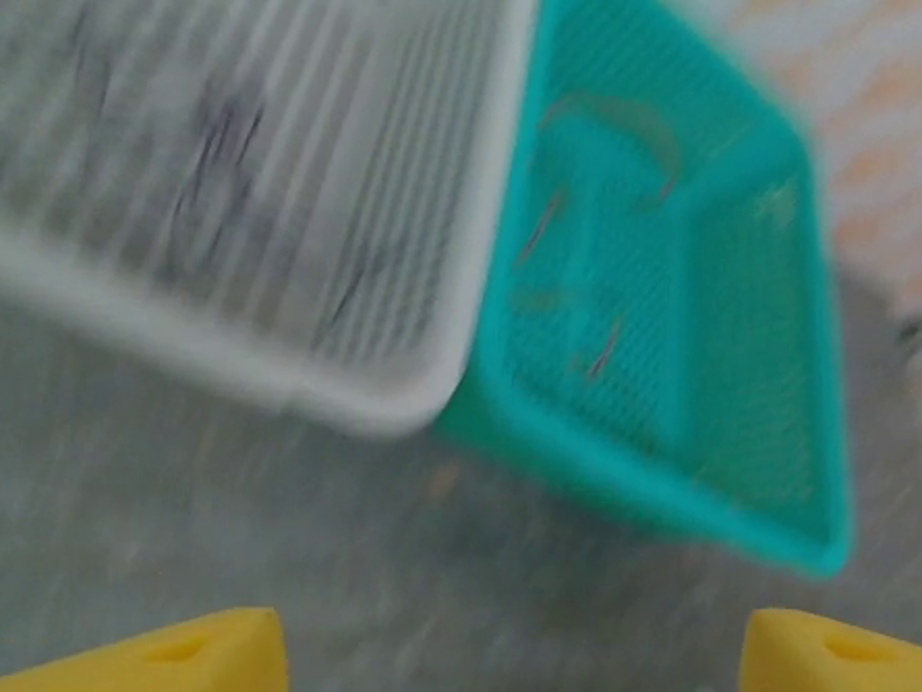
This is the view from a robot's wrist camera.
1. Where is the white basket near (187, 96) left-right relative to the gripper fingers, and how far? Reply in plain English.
16.1 cm to the left.
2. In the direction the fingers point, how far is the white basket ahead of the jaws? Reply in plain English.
Roughly 34.0 cm.
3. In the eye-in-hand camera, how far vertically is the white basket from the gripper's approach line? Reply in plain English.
The white basket is 0.9 cm up.
